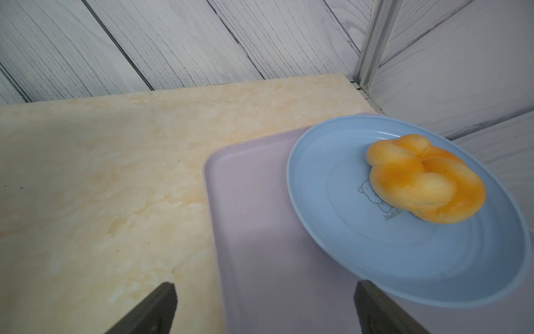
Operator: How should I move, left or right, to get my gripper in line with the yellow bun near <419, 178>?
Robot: right
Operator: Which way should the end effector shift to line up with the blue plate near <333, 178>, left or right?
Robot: right
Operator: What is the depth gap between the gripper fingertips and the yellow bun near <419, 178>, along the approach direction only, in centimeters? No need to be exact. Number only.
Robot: 8
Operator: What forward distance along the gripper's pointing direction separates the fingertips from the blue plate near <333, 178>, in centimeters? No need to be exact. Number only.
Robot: 12
